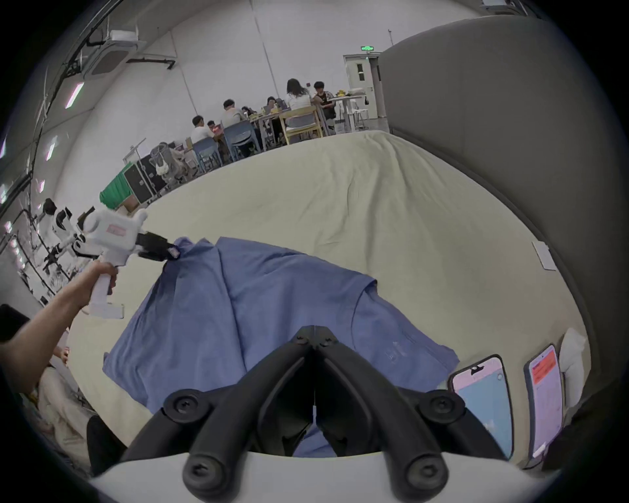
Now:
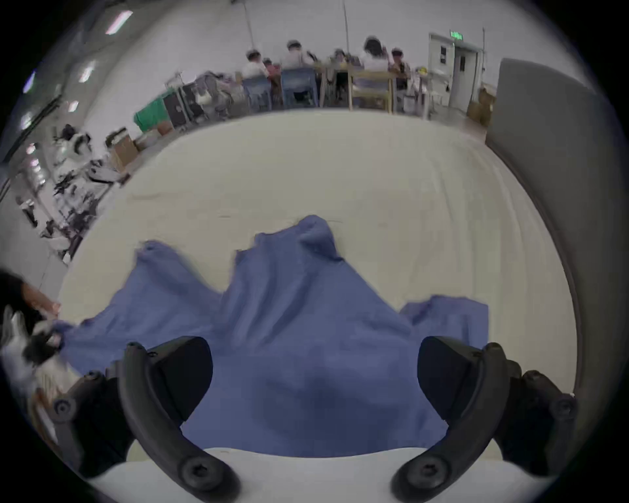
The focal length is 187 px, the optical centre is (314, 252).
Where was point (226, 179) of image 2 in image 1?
[200, 210]
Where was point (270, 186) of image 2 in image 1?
[228, 203]
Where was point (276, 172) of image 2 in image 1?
[230, 197]
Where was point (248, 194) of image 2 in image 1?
[215, 211]
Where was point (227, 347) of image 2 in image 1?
[209, 268]
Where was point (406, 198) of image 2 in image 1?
[304, 181]
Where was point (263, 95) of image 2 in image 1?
[213, 155]
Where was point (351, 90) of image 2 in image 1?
[285, 131]
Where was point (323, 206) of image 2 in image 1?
[257, 201]
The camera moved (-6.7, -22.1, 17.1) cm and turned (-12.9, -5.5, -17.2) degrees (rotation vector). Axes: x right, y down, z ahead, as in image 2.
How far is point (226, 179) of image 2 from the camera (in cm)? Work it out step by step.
Match in image 1: (200, 210)
Lens distortion: too large to triangulate
Estimated depth ≈ 41.2 cm
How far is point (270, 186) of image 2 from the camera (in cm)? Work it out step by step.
Match in image 1: (228, 203)
Lens distortion: too large to triangulate
Estimated depth ≈ 36.7 cm
